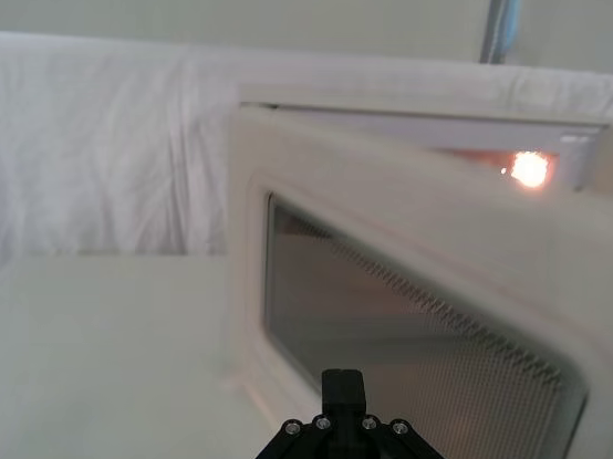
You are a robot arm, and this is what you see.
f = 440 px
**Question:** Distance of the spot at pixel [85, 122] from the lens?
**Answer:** By my estimate, the spot at pixel [85, 122] is 654 millimeters from the camera.

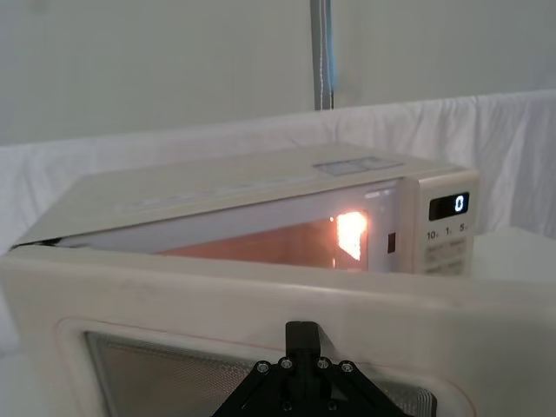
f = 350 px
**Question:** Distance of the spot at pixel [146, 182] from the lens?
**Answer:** By my estimate, the spot at pixel [146, 182] is 435 millimeters from the camera.

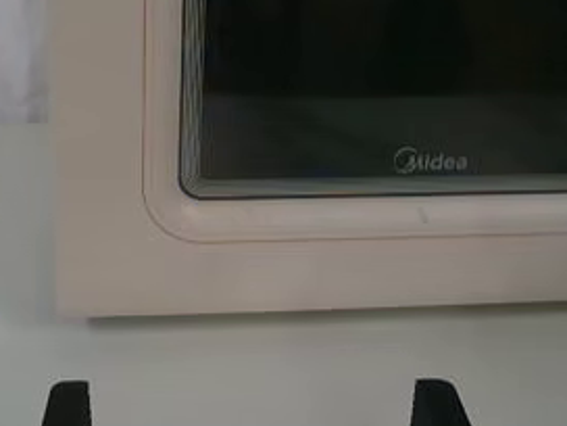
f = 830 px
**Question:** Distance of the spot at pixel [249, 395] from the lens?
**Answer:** By my estimate, the spot at pixel [249, 395] is 371 millimeters from the camera.

